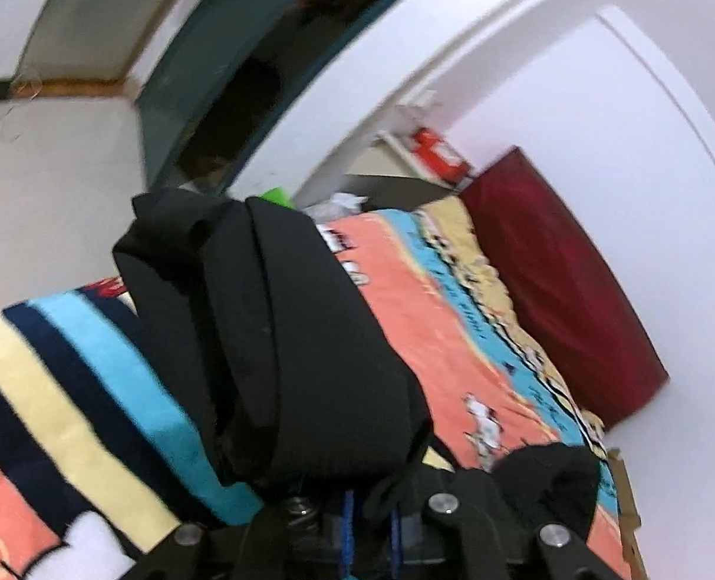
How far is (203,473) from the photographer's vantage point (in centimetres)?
24.3

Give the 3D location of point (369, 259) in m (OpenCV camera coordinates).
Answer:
(0.025, -0.067, 0.787)

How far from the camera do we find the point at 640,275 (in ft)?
4.571

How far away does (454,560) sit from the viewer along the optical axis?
5.4 centimetres

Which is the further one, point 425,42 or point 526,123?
point 526,123

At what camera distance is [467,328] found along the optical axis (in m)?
1.026

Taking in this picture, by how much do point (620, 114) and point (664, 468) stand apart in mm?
1655

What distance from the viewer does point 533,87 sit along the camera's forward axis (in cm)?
141.2

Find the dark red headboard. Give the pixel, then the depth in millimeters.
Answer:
(560, 296), 1442 millimeters

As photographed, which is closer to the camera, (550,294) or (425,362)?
(425,362)

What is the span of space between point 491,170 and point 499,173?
0.127 feet

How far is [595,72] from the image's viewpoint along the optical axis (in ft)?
4.131

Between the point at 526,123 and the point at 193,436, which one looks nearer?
the point at 193,436

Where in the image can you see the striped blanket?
(53, 414)

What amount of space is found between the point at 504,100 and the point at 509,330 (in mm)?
1104

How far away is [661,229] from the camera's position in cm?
130.1

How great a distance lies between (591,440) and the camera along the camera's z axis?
4.108 feet

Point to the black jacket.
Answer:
[283,343]

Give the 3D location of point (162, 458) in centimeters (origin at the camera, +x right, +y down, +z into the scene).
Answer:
(-15.1, 12.3, 22.6)

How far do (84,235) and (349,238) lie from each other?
2.676 ft
